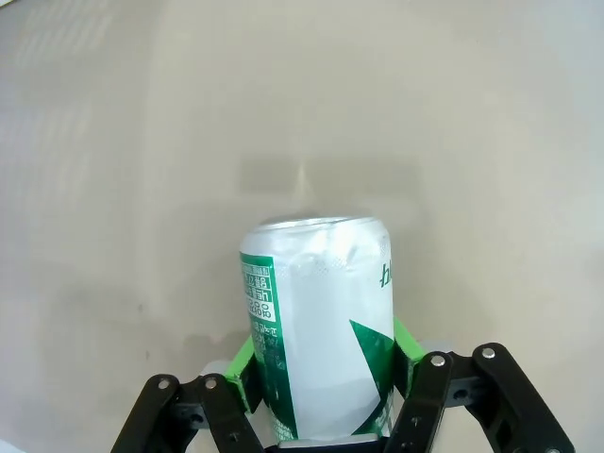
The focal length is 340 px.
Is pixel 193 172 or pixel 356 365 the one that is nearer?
pixel 356 365

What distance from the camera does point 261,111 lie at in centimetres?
14.0

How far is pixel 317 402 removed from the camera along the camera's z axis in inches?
3.86

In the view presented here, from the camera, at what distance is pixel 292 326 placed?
0.10 m

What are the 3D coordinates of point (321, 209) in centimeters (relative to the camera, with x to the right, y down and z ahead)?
(0.8, -1.0, 14.5)

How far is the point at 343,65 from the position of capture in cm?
13.8

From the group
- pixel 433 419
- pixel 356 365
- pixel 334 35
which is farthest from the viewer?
pixel 334 35

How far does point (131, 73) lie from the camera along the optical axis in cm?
13.6

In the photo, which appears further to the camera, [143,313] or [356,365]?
[143,313]

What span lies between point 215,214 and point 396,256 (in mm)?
81

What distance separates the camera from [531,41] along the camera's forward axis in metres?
0.14

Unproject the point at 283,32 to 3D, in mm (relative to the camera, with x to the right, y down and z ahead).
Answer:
(-9, -89, 135)

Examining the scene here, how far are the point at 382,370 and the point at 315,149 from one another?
0.09 m

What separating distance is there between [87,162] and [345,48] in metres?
0.13

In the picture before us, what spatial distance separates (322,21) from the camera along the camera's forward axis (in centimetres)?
13.5

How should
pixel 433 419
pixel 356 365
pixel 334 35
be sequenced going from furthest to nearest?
pixel 334 35 > pixel 356 365 > pixel 433 419

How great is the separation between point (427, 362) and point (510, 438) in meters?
0.04

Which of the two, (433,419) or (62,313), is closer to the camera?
(433,419)

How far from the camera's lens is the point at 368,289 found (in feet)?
0.32

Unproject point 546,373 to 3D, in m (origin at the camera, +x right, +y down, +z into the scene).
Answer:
(0.147, 0.085, 0.156)

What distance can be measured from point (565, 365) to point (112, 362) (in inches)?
10.43

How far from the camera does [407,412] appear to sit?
80 millimetres

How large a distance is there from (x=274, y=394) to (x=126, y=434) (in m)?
0.05
